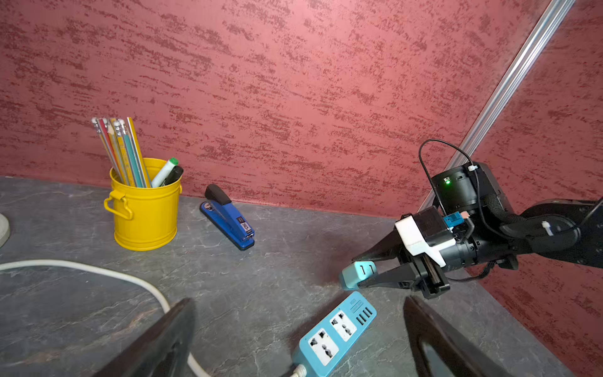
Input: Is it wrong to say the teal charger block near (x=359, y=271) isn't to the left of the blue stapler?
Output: no
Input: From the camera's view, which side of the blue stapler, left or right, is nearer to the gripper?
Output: right
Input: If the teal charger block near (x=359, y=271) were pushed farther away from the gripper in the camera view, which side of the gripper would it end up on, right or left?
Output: right
